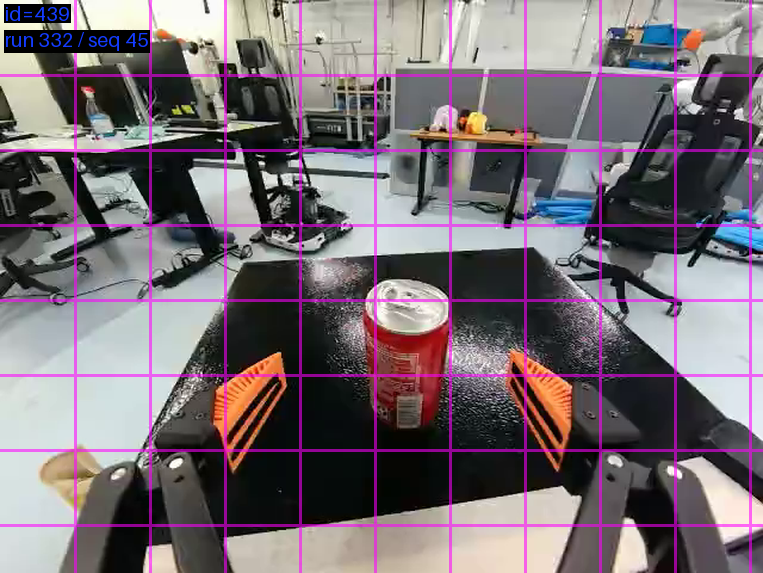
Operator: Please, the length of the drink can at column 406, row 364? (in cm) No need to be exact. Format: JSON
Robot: {"answer_cm": 11}
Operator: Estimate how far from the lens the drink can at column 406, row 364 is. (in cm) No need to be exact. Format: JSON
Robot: {"answer_cm": 18}
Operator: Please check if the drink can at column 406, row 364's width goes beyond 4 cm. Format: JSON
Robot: {"answer": true}
